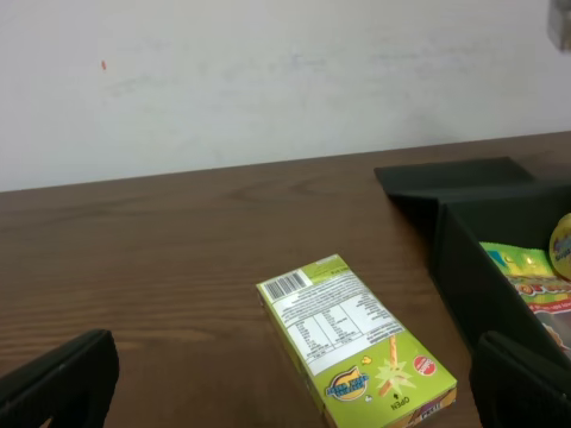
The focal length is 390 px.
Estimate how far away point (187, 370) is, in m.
0.295
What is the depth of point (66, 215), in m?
0.527
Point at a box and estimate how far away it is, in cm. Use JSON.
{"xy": [378, 382], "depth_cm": 24.1}
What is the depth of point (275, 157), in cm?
61.7
